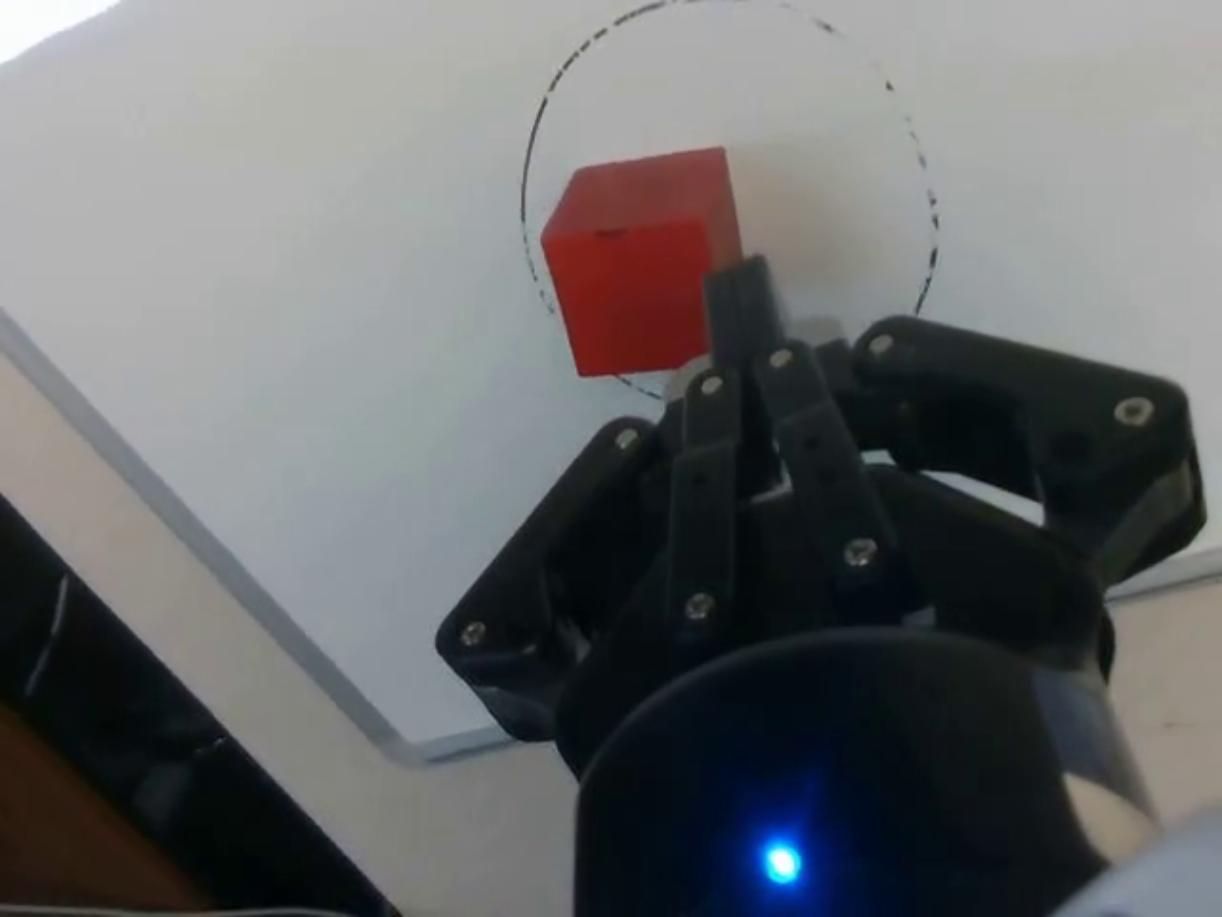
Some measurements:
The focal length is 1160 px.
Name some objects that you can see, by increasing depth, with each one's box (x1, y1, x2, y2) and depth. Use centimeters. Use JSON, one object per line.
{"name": "red cube", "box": [542, 147, 743, 376], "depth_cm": 32.7}
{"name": "whiteboard", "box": [0, 0, 1222, 760], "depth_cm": 42.1}

